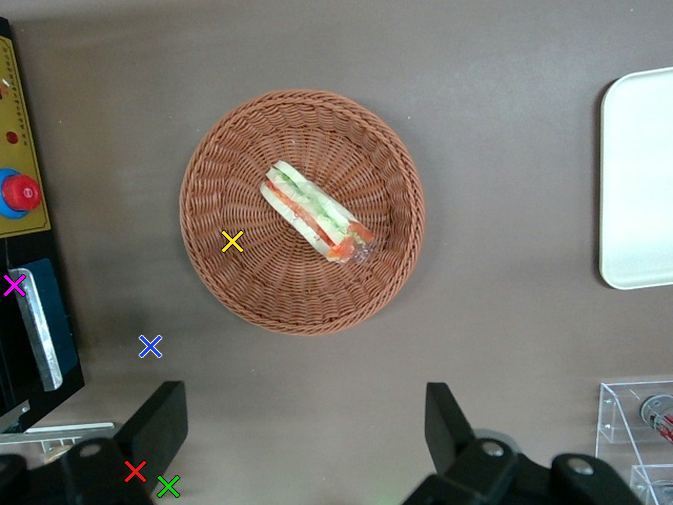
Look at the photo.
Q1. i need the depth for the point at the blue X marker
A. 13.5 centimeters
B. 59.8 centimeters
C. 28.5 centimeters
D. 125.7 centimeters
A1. B

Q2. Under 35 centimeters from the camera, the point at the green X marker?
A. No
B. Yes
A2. A

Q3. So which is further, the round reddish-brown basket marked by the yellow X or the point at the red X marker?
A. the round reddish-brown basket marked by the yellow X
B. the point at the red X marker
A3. A

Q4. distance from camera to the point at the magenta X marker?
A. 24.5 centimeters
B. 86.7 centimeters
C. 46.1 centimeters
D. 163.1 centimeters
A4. C

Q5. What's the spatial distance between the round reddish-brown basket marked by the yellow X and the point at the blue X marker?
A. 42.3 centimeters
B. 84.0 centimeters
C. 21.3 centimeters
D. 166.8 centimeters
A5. C

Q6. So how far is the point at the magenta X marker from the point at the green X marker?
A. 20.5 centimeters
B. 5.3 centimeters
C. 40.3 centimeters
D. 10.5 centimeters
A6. C

